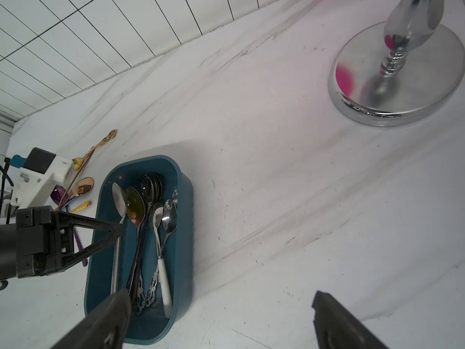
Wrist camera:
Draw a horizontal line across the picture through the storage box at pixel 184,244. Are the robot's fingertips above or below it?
below
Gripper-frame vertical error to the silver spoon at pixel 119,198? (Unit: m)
down by 0.097 m
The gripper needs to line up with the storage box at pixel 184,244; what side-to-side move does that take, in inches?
left by 2.1 in
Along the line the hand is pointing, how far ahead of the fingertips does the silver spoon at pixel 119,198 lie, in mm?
257 mm
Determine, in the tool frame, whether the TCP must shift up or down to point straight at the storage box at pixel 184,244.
down
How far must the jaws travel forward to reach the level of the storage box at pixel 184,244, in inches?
6.7 in
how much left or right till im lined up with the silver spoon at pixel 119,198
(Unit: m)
left by 0.181 m
